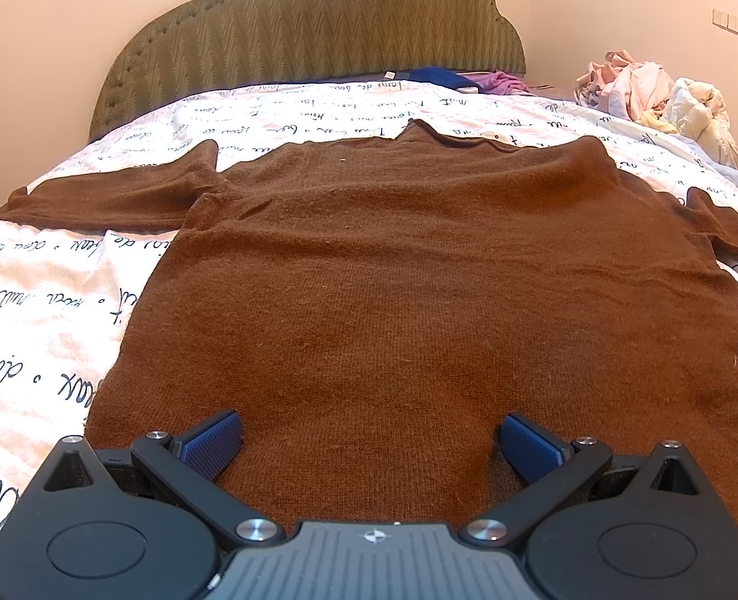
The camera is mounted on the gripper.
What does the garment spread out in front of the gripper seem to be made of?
Knitted fabric
distance camera the brown knit sweater at (420, 297)
[metres] No need to be exact.
The camera is 0.19 m from the brown knit sweater at (420, 297).
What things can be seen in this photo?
A sweater, a bed with a headboard, a printed bed cover, piles of cloth, gripper fingers
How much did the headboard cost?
Can't tell from the photo
Hey, which is nearer the camera, the green padded headboard at (315, 29) or the bed cover at (36, 329)?
That would be the bed cover.
How much farther than pixel (575, 494) is pixel (669, 133) from the camera (metres)? No need to be exact.
Approximately 0.51 m.
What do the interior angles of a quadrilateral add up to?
They add up to 360 degrees.
